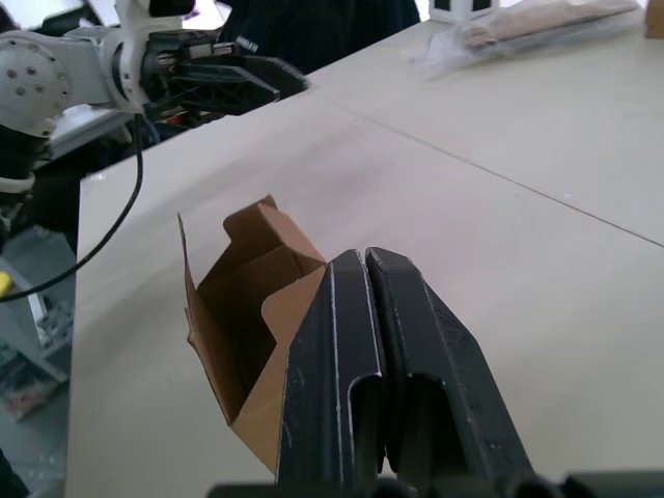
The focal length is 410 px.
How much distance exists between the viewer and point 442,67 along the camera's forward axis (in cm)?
55.8

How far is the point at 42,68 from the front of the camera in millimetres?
279

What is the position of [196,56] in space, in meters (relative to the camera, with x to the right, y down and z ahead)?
(-0.095, -0.135, 0.284)

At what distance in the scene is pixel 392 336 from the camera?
0.215ft

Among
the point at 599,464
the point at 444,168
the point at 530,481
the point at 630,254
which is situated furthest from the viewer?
the point at 444,168

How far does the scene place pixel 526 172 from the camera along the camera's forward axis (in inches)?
13.56

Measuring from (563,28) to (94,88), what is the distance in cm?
53.9

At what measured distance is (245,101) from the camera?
0.280 metres

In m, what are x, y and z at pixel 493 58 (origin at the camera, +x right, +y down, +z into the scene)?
(0.218, -0.254, 0.539)

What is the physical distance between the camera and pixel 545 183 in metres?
0.326

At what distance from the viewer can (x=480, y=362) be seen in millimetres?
64

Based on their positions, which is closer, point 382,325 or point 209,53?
point 382,325

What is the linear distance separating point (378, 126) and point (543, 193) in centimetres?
23.1

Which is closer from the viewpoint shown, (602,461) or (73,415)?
(602,461)

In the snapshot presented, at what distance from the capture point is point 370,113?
52.1cm

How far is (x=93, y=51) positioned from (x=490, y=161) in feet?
1.096

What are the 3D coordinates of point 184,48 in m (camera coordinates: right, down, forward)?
(-0.103, -0.139, 0.280)

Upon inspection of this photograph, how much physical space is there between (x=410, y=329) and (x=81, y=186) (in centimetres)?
70.9

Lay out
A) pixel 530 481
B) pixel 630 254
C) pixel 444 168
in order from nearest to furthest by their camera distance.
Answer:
pixel 530 481 < pixel 630 254 < pixel 444 168

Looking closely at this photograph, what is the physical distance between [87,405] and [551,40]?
634 millimetres

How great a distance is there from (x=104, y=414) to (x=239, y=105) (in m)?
0.234

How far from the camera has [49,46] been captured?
0.282 m

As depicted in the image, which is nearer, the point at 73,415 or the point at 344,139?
the point at 73,415
